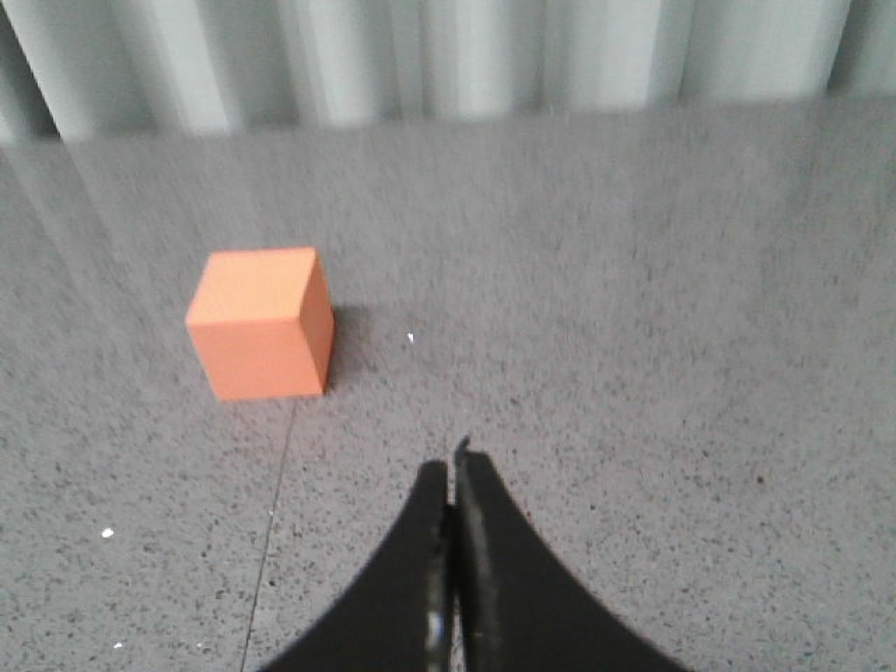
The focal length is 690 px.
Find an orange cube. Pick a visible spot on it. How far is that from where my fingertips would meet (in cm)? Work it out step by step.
Where the fingertips would meet: pixel (461, 509), depth ≈ 11.7 cm
Orange cube: pixel (259, 315), depth ≈ 35.7 cm
Forward = object depth - fingertip depth = 35.7 - 11.7 = 24.0 cm
Right of the fingertips ≈ -9.8 cm
Down from the fingertips ≈ -3.4 cm
Straight-line distance = √(forward² + right² + down²) = √(24.0² + (-9.8)² + (-3.4)²) = 26.1 cm
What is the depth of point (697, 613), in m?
0.293
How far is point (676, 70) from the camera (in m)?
0.653
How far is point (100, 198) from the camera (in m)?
0.571
